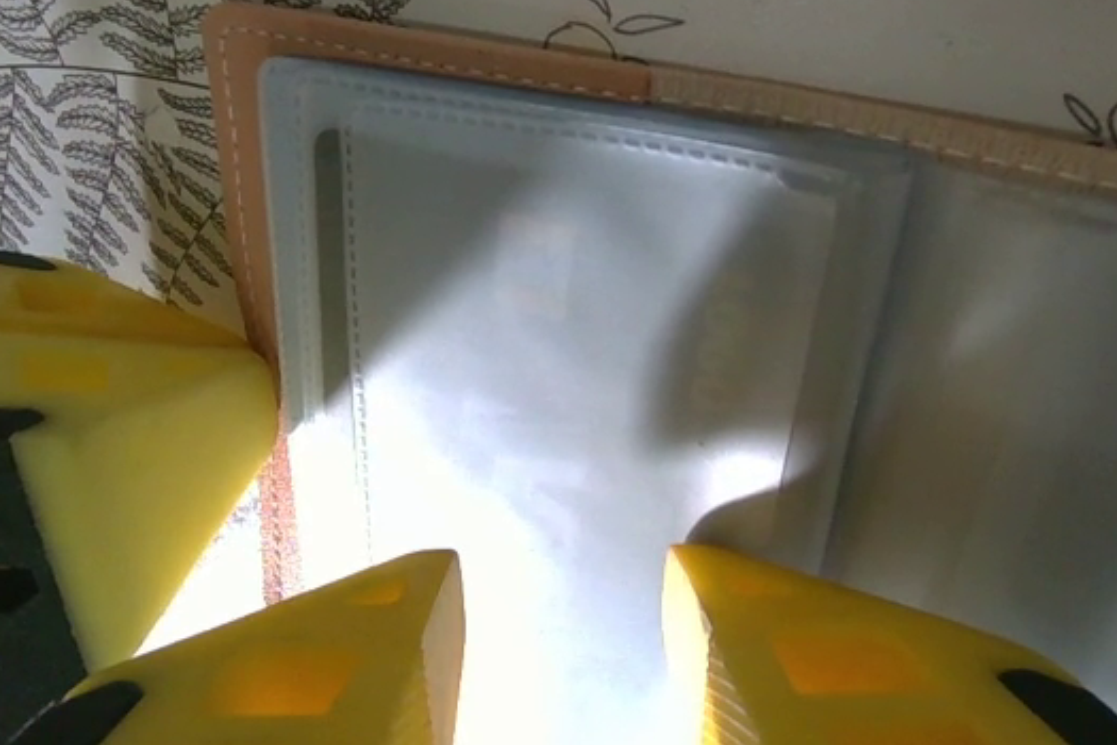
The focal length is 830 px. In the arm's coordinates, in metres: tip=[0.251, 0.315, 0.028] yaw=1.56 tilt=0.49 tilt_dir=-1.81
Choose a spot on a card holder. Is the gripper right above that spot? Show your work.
Card holder: at (575, 335)
Spot straight below the gripper: (610, 530)
Gap right in the image ≈ -0.004 m
Gap up in the image ≈ 0.026 m
Image right, in the arm's axes = (cos(yaw), sin(yaw)) = (cos(1.56), sin(1.56)) = (0.011, 1.000)
Image up, in the arm's axes = (-sin(yaw), cos(yaw)) = (-1.000, 0.011)
Move = gap right × image right + gap up × image up = -0.004 × (0.011, 1.000) + 0.026 × (-1.000, 0.011) = (-0.026, -0.004) m
Goal = tip + move = (0.251, 0.315) + (-0.026, -0.004) = (0.225, 0.311) m
Length of the move = √((-0.026)² + (-0.004)²) = 0.026 m
Lined up (within 0.02 m)? 0.026 ≥ 0.02, so no
